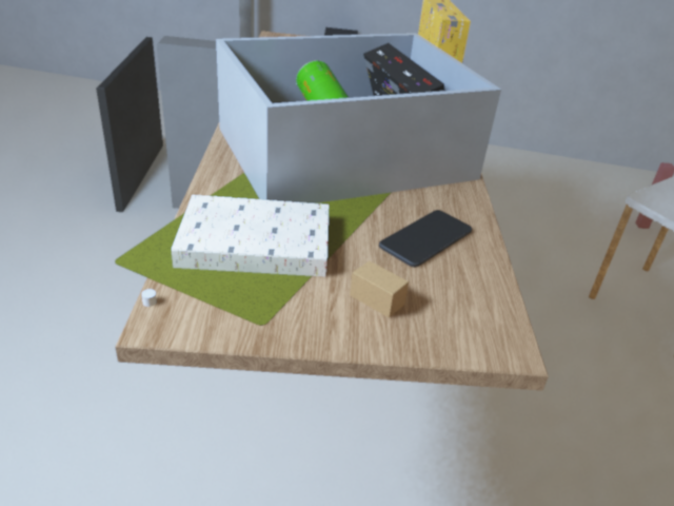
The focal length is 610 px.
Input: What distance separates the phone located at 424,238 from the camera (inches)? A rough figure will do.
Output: 36
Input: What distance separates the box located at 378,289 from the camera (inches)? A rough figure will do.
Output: 30
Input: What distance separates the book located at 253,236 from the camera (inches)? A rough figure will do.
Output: 33
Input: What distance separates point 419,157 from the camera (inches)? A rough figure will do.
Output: 40
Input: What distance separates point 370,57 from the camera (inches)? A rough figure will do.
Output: 45
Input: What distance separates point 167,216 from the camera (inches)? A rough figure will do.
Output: 103
